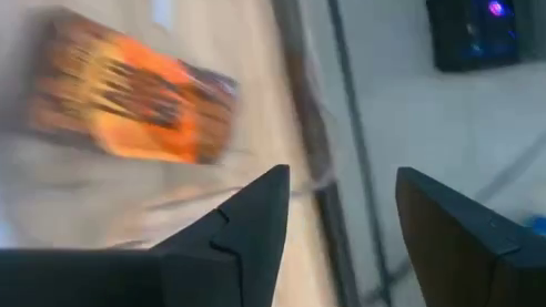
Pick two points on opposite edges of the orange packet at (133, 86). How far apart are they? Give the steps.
Physical size ≈ 7.4 cm
Edge pixels: (116, 156), (145, 43)
Apparent size = √((145 - 116)² + (156 - 43)²) = 117 px
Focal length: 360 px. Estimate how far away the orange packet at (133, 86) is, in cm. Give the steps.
Depth = focal length · physical size / apparent size = 360 · 7.4 / 117 = 22.8 cm
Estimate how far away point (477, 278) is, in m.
0.063
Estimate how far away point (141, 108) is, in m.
0.221
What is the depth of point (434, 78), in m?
2.207
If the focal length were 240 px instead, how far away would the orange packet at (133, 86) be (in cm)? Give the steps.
Depth = focal length · physical size / apparent size = 240 · 7.4 / 117 = 15.2 cm
